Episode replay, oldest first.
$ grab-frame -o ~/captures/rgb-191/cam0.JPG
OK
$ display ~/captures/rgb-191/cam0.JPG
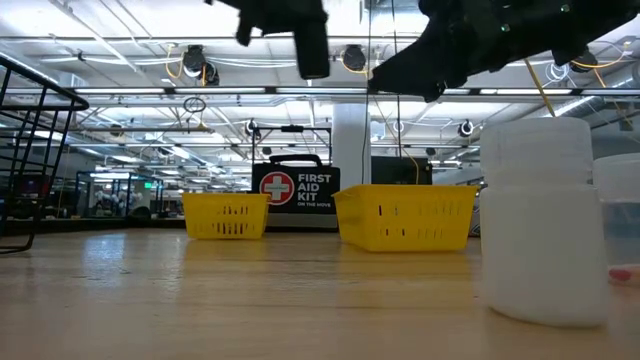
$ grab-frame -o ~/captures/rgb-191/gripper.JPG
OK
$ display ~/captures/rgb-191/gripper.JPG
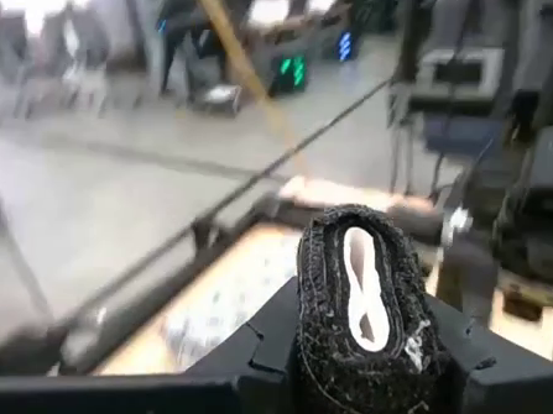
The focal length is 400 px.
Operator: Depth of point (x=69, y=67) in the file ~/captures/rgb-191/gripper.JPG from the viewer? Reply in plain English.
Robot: Somewhere near 15.7 feet.
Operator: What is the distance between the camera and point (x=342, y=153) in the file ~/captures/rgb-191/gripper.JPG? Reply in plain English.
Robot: Around 10.3 feet.
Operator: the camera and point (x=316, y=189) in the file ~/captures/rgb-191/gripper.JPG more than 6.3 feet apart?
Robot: no
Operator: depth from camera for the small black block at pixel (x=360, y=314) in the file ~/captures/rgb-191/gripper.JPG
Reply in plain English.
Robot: It's about 0.2 feet away.
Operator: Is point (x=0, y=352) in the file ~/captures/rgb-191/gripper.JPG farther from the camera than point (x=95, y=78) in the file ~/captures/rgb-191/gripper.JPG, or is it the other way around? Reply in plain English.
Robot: The more distant is point (x=95, y=78) in the file ~/captures/rgb-191/gripper.JPG.
